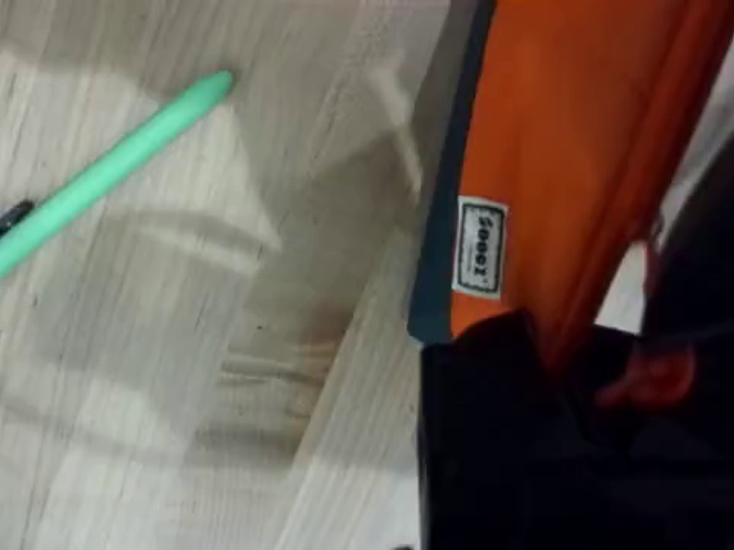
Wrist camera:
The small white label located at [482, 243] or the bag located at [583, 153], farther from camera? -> the small white label
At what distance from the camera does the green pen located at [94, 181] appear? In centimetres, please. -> 20.4 cm
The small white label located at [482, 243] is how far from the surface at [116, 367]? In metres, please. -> 0.152 m
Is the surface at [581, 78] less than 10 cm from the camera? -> no
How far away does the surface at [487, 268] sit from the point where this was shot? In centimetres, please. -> 19.3 cm
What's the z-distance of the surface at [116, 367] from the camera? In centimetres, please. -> 23.0 cm
